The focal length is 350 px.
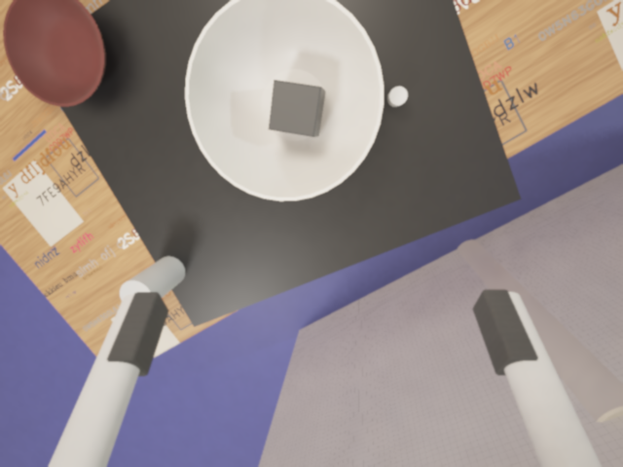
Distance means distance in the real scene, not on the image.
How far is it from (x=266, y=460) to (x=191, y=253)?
1.673ft

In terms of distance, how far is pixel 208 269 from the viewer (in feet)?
1.498

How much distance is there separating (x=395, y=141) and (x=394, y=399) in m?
0.496

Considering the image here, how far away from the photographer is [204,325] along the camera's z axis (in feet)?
1.587

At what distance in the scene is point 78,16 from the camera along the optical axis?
377mm

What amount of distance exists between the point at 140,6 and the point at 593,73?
0.467 metres

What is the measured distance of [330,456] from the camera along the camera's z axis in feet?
2.040

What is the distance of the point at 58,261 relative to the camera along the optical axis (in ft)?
1.591

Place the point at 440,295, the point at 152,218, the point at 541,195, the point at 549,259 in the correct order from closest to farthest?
1. the point at 152,218
2. the point at 549,259
3. the point at 440,295
4. the point at 541,195

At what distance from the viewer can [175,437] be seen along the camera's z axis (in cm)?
140.5

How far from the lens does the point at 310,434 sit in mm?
704

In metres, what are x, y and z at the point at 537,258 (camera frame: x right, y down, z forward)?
(0.501, 0.055, 0.775)

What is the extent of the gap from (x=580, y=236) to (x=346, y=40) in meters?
0.720

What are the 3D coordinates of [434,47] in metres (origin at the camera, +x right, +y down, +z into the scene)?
(0.123, -0.187, 0.351)

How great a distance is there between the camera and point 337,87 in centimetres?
36.6

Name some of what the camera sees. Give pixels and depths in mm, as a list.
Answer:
- cube [296,108]: 335 mm
- cap [397,96]: 344 mm
- bowl [244,91]: 377 mm
- cylinder [156,278]: 405 mm

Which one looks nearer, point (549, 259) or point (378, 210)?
point (378, 210)

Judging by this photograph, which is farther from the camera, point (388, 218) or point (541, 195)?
point (541, 195)
